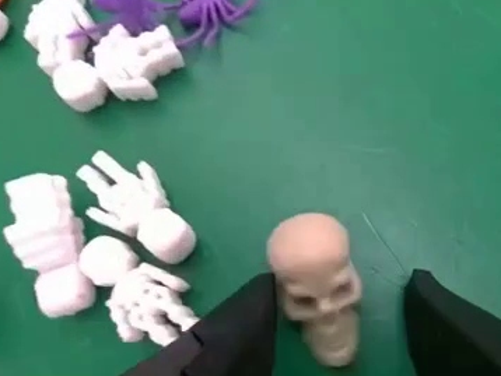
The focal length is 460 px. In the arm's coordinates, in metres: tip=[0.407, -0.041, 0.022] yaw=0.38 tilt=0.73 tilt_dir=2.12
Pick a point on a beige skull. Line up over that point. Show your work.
Beige skull: at (315, 284)
Where the gripper would land: (340, 292)
Gap right in the picture ≈ -0.005 m
Gap up in the picture ≈ -0.001 m
Picture right, in the arm's axes = (cos(yaw), sin(yaw)) = (cos(0.38), sin(0.38)) = (0.929, 0.371)
Picture up, in the arm's axes = (-sin(yaw), cos(yaw)) = (-0.371, 0.929)
Move = gap right * picture right + gap up * picture up = -0.005 * (0.929, 0.371) + (-0.001) * (-0.371, 0.929) = (-0.004, -0.003) m
Target = tip + move = (0.407, -0.041) + (-0.004, -0.003) = (0.403, -0.044) m
Length of the move = sqrt((-0.004)^2 + (-0.003)^2) = 0.005 m
Lined up before the move (within 0.02 m)? 0.005 < 0.02, so yes
